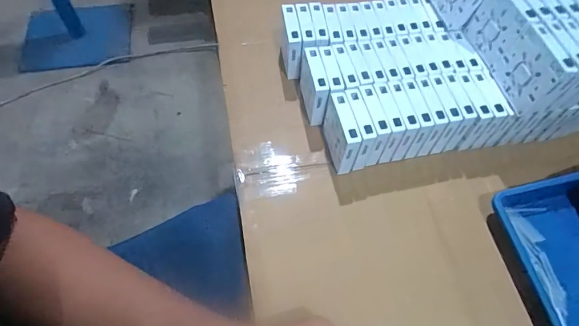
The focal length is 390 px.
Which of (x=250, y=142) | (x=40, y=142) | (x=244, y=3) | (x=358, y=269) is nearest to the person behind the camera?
(x=358, y=269)

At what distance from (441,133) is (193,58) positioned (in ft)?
4.636

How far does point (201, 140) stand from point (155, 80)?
36.5 cm

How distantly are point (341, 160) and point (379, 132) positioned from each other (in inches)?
2.57

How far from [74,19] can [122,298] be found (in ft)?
6.098

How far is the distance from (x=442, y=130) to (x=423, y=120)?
0.124ft

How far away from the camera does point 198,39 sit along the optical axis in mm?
1772

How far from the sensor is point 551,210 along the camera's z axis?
519mm

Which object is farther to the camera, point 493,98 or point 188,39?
point 188,39

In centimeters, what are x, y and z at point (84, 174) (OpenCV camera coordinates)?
(-75.0, 4.1, 142.2)

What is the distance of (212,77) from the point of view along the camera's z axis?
1.675 m

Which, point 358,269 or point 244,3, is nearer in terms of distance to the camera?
point 358,269

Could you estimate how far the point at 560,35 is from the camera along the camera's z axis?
49.1cm

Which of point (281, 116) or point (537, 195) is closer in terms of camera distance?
point (537, 195)

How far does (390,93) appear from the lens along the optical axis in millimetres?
553

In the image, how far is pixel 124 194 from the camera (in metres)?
1.414

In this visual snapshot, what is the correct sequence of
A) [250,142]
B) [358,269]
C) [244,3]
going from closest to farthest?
[358,269] → [250,142] → [244,3]

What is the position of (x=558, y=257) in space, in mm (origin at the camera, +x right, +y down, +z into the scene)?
(349, 122, 503)

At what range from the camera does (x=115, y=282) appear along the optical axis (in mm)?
372

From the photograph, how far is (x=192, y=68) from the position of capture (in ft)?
5.587

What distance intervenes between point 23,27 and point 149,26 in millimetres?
598

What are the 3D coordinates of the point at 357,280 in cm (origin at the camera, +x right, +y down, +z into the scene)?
(10.6, 18.3, 60.5)

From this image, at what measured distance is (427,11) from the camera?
643mm
